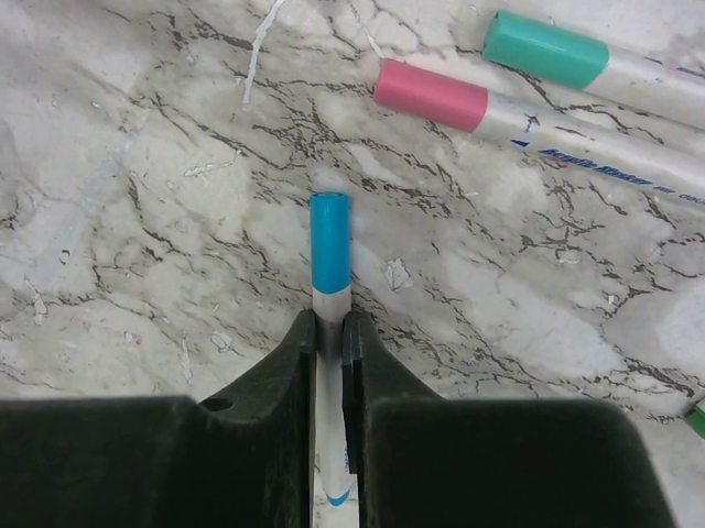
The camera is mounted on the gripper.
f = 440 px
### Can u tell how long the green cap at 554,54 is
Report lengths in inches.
1.3 inches

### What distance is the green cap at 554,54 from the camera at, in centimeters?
11.2 centimeters

